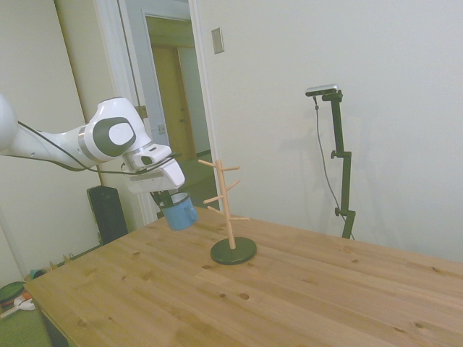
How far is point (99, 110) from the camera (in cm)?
65.2
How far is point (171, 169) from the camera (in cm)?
70.3
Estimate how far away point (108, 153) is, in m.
0.616
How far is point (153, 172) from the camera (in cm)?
73.1
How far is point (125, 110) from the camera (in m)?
0.681
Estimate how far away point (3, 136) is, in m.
0.446
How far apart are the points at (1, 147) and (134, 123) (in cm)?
28.3
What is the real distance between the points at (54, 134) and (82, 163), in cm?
8.6
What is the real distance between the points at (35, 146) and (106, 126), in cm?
14.5
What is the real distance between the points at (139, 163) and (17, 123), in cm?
27.5
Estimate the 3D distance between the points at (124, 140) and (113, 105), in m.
0.094
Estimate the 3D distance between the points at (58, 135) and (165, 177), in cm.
25.3
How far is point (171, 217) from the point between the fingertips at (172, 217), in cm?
1.6
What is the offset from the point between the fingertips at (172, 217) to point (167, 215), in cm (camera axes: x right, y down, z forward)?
-1.2, -0.6, -1.1
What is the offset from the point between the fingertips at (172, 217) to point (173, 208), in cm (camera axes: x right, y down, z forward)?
0.4, -2.6, -1.0
